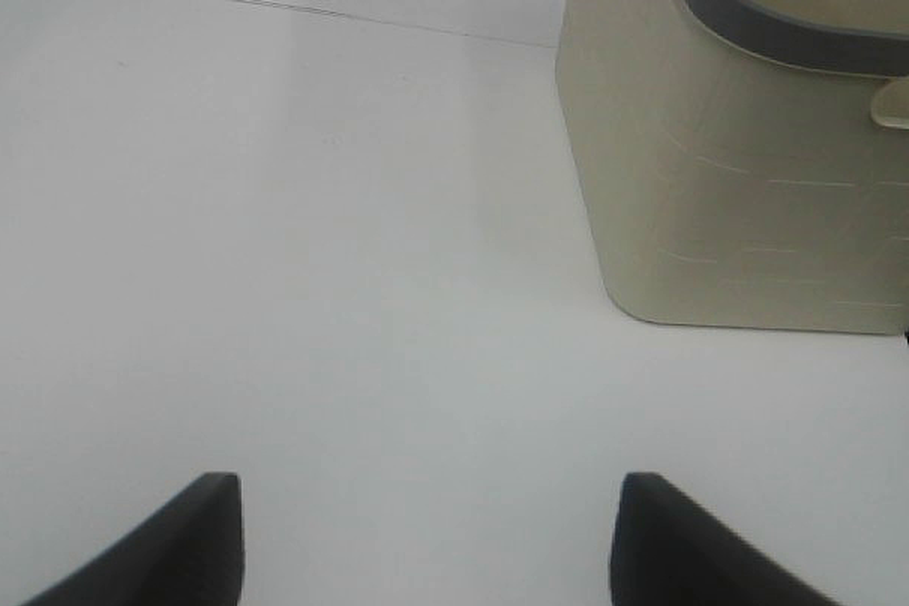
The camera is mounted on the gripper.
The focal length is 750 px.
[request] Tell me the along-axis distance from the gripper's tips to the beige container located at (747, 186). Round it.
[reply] Something like 12 in.
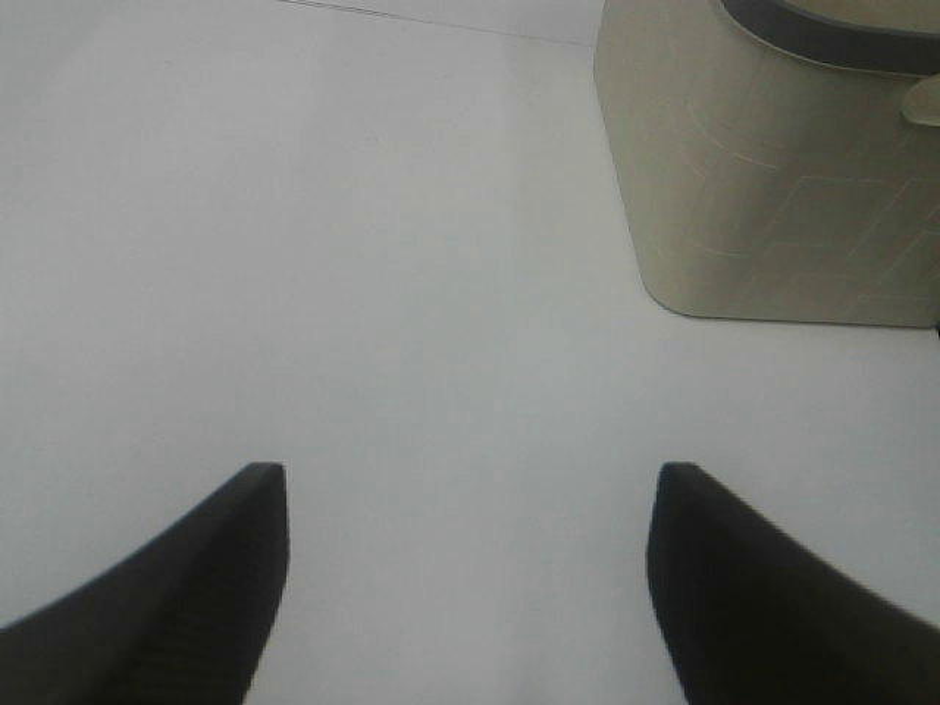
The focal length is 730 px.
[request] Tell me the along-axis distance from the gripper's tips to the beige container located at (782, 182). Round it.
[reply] Something like 12 in.
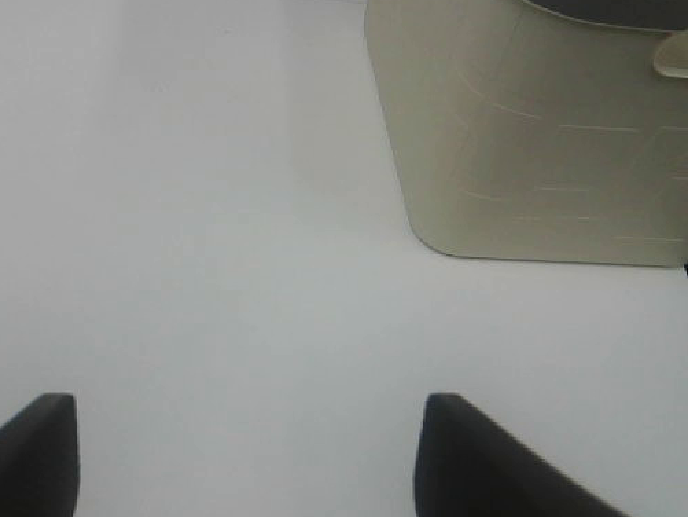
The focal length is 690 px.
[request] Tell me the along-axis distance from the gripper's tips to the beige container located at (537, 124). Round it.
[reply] Something like 11 in.
